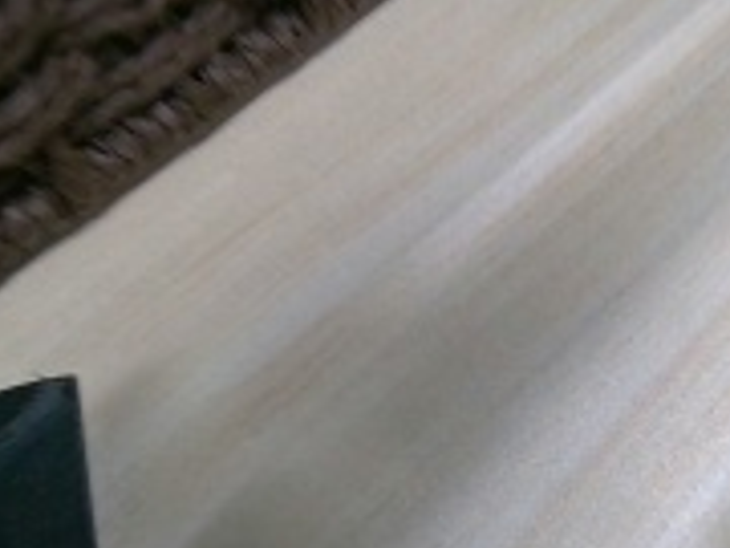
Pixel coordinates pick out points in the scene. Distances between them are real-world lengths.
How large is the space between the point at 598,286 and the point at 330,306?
0.04 metres

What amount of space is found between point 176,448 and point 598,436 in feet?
0.18

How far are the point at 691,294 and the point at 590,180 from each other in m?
0.02

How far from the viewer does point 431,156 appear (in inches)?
5.41

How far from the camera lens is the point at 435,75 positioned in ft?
0.47

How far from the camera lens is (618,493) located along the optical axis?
0.11 meters

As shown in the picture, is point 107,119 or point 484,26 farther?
point 484,26

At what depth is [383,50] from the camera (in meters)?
0.15

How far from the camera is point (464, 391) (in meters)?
0.12

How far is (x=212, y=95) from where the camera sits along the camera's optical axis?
137mm

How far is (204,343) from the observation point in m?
0.12

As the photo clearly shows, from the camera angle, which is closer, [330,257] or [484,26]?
[330,257]

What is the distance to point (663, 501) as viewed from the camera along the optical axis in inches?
4.34

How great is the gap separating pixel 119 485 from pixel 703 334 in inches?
3.24

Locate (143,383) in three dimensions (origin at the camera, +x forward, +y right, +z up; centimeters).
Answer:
(12.1, -3.0, -1.5)

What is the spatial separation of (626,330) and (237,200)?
0.197 ft

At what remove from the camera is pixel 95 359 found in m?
0.12

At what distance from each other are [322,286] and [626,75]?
6.2cm

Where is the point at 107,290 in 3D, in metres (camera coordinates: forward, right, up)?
(0.128, -0.036, -0.003)

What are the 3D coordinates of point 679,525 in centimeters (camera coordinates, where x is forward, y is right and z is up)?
(10.9, 4.1, -3.2)
